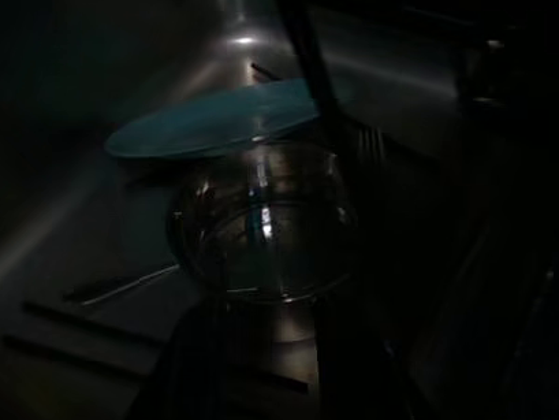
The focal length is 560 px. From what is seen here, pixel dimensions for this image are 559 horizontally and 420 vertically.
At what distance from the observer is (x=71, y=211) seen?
44.6 cm

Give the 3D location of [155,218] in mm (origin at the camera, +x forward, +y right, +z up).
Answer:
(440, -100, -6)

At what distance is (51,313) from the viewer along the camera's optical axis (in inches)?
15.38

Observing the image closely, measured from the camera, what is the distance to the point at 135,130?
481 mm

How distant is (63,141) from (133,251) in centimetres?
10.6

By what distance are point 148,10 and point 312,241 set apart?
240 millimetres

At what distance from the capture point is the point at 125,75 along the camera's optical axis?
469mm

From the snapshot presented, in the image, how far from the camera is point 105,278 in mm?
408

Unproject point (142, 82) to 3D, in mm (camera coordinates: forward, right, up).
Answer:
(487, -120, 112)

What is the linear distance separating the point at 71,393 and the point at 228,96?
0.958 feet

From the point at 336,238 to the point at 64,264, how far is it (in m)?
0.21

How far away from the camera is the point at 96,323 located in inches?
15.14

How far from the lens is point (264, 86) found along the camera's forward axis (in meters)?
0.52

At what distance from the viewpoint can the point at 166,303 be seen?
1.293 feet

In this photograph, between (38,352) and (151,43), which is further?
(151,43)
